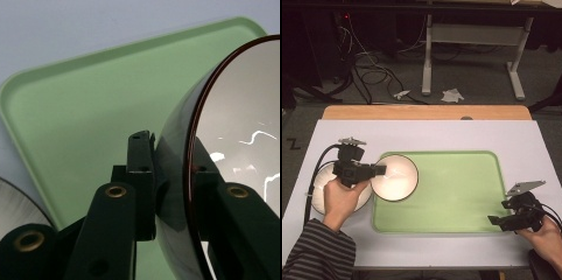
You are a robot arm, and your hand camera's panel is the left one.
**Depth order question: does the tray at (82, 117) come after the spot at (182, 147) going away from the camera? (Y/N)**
Y.

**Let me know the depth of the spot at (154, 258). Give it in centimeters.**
20.7 cm or so.

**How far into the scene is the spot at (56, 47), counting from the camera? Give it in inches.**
About 10.2 in from the camera.

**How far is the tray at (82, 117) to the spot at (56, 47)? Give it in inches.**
~3.3 in

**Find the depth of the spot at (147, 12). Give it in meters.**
Somewhere near 0.330 m.

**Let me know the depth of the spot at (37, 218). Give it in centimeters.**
Roughly 16.9 cm from the viewpoint.

